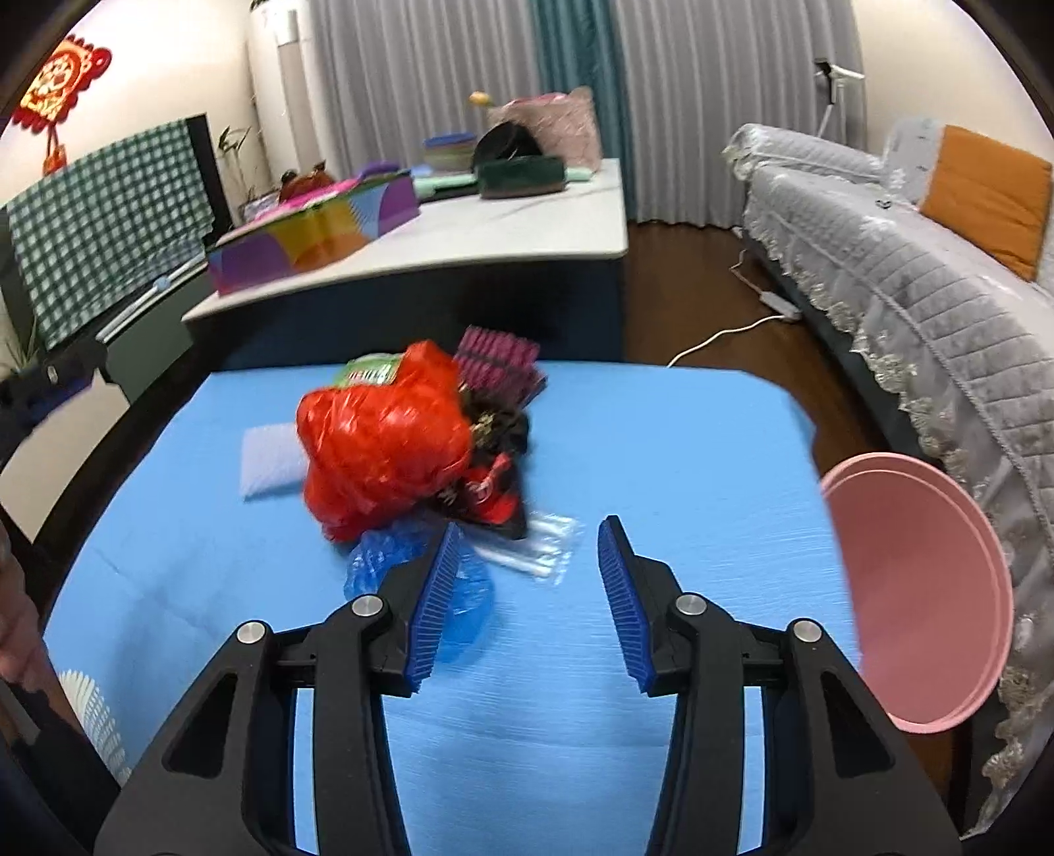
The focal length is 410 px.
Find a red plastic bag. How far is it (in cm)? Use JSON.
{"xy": [389, 447], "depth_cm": 17.1}
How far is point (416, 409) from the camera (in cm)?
18.3
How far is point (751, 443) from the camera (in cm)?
25.4
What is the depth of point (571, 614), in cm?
18.7
